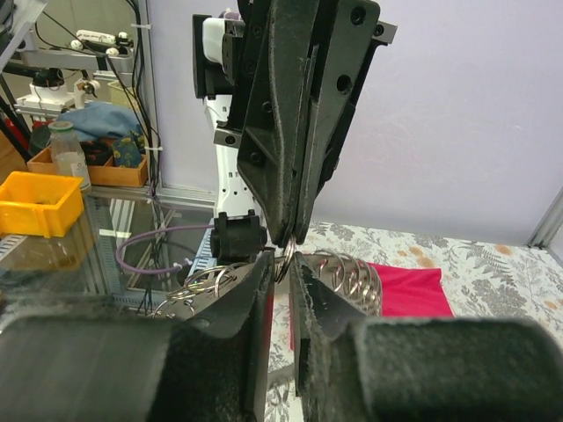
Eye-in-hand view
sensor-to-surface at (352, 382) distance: 1.2 inches
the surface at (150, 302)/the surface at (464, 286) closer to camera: The surface at (150, 302)
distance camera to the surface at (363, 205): 35.4 inches
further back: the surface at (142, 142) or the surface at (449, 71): The surface at (142, 142)
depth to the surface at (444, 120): 30.3 inches
